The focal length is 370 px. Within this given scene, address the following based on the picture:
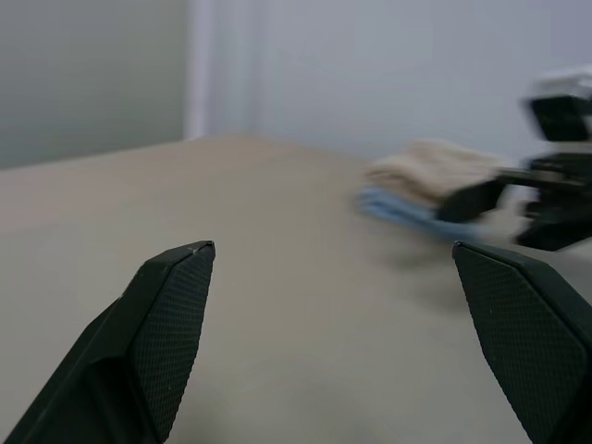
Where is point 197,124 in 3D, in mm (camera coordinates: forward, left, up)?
(904, 244, 247)

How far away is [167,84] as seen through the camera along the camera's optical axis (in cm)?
84.6

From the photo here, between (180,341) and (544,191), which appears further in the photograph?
(544,191)

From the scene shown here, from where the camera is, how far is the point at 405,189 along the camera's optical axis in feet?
1.342

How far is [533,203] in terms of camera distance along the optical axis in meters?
0.286

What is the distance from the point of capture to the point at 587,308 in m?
0.064

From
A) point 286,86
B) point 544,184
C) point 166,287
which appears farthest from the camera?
point 286,86

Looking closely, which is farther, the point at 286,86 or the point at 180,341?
the point at 286,86

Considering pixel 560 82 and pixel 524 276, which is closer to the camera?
pixel 524 276

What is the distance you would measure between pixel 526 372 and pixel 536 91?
290 millimetres

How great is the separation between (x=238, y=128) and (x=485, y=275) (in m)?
0.876

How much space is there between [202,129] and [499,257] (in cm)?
89.6

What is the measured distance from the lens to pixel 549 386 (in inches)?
2.54

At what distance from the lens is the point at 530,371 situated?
7.0 cm

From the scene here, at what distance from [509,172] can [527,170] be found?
1.3 centimetres

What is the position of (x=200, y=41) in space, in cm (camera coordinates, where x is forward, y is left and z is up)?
(84.5, 22.3, 42.7)

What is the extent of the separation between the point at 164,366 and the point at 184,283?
0.018 meters

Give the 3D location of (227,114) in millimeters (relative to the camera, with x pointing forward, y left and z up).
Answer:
(908, 171, 274)

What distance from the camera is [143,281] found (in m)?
0.071

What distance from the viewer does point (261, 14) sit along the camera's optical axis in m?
0.812

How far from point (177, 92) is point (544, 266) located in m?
0.924

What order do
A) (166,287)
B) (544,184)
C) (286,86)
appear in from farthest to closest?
(286,86), (544,184), (166,287)

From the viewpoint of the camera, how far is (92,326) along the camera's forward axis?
2.51 inches
